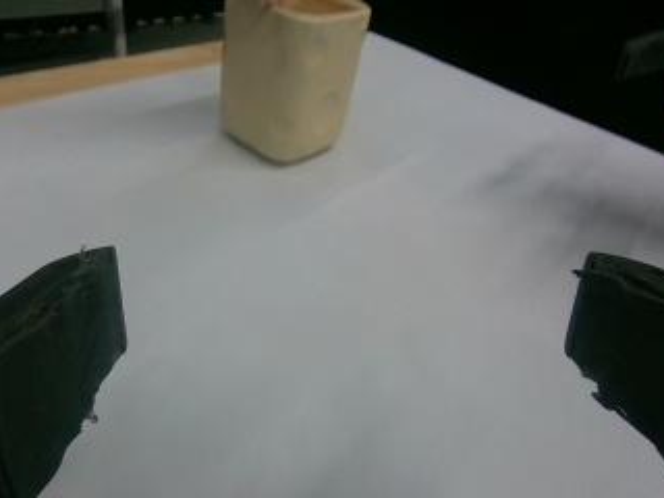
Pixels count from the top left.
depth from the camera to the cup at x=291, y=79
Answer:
29.7 centimetres
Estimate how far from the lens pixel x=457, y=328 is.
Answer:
26.0 centimetres
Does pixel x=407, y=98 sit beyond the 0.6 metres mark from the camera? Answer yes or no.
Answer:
no
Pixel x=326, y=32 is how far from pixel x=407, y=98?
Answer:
23.1 centimetres
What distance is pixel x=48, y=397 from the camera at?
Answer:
6.2 centimetres
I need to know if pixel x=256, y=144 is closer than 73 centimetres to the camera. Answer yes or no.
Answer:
yes
